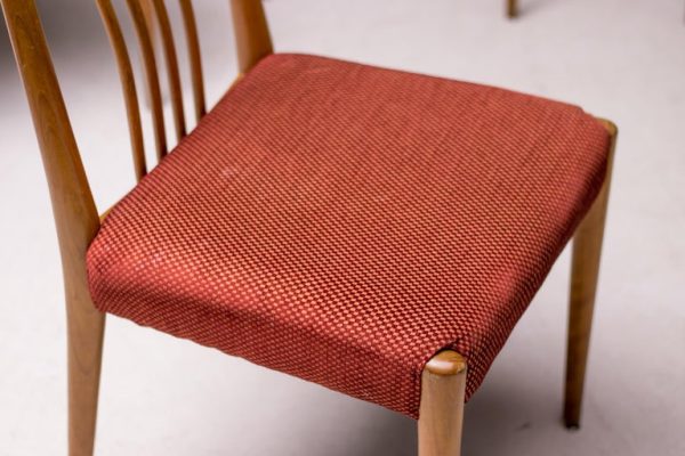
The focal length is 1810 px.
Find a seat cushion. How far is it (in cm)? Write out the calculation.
Position in the image: (353, 224)
Endpoints: (88, 265), (599, 182)
Apparent span = √((599 - 88)² + (265 - 182)²) = 518 px
Physical span ≈ 55.0 cm
Distance from the camera = focal length · physical span / apparent span = 1810 · 55.0 / 518 = 192.2 cm
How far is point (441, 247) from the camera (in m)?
1.882
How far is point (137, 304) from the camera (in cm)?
189.8
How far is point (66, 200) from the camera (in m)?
1.890
